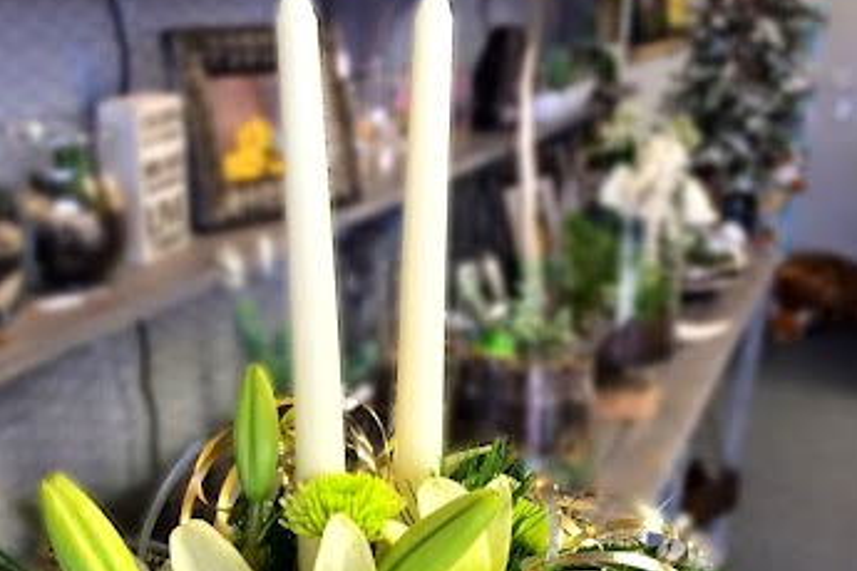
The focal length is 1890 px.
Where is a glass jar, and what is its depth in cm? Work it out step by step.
Pixel: (70, 209)
Endpoints: (50, 125), (88, 286)
Span in pixels = √((88 − 50)² + (286 − 125)²) = 165 px
Real span ≈ 17.1 cm
Distance = focal length × real span ÷ span in pixels = 1890 × 17.1 ÷ 165 = 195.9 cm
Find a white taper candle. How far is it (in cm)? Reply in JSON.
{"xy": [311, 239], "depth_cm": 83.5}
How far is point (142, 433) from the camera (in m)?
2.563
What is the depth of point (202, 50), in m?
2.306
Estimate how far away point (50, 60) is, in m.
2.131
